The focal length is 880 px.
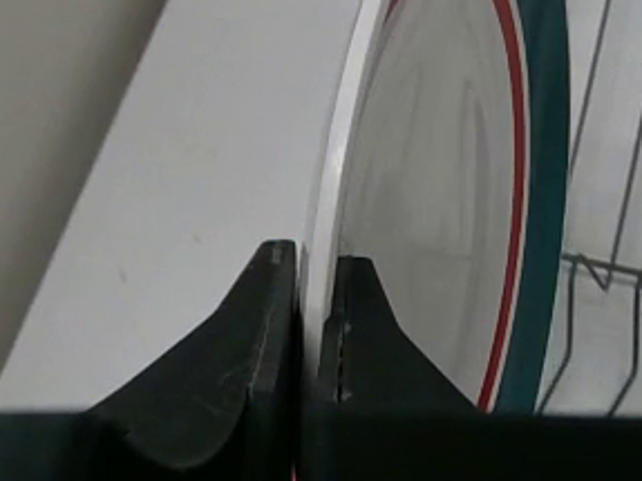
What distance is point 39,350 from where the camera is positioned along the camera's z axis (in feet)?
1.683

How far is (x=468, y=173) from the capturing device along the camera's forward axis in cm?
21.9

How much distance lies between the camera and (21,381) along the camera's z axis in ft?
1.675

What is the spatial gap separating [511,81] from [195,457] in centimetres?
17.8

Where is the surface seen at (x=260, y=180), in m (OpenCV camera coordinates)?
(-0.034, -0.035, 0.509)

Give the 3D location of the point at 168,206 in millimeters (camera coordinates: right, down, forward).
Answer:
(-89, -20, 519)

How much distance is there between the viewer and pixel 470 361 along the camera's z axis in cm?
23.7

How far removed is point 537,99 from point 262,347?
0.160 m

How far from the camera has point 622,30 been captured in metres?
0.478

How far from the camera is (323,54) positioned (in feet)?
1.714

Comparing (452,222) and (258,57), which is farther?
(258,57)

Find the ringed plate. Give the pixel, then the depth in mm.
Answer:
[446, 117], 202 mm

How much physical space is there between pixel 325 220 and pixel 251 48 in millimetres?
437

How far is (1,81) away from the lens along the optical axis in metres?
0.484

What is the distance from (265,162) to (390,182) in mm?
329

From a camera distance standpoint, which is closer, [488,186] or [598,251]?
[488,186]

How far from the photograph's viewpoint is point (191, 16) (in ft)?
1.817

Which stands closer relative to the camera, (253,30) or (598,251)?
(598,251)
